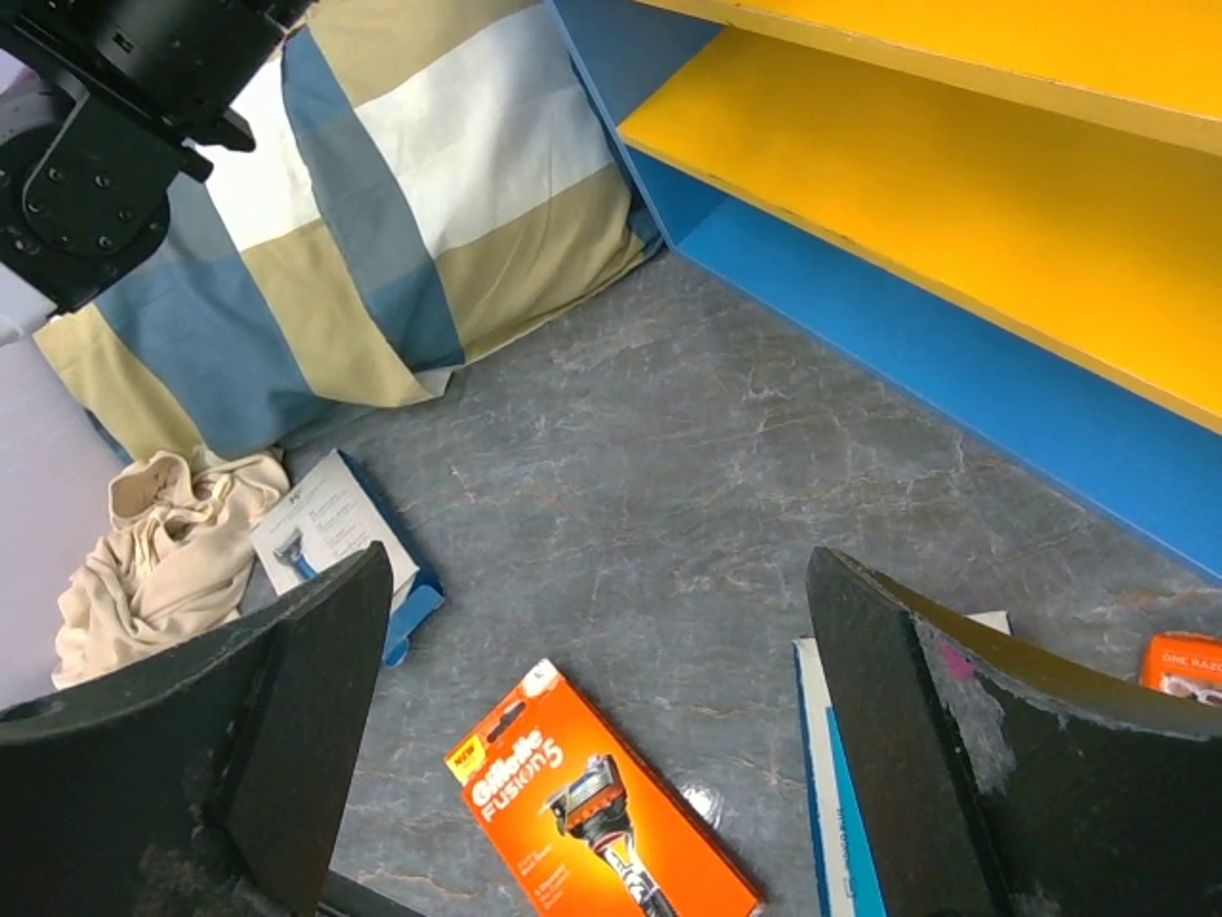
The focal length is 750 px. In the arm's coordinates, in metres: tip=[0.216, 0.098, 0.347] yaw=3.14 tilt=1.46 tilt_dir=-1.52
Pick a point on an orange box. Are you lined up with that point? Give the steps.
Orange box: pixel (596, 839)
Going straight down, the gripper lands at: (862, 803)
Offset right in the image ≈ -0.150 m
Offset up in the image ≈ -0.011 m
Image right, in the arm's axes = (cos(yaw), sin(yaw)) = (cos(3.14), sin(3.14)) = (-1.000, 0.002)
Image up, in the arm's axes = (-sin(yaw), cos(yaw)) = (-0.002, -1.000)
Move = offset right * image right + offset up * image up = -0.150 * (-1.000, 0.002) + (-0.011) * (-0.002, -1.000) = (0.150, 0.011) m
Target = tip + move = (0.216, 0.098) + (0.150, 0.011) = (0.366, 0.109) m
Length of the move = sqrt(0.150^2 + 0.011^2) = 0.150 m
Lined up (within 0.02 m)? 0.150 >= 0.02, so no
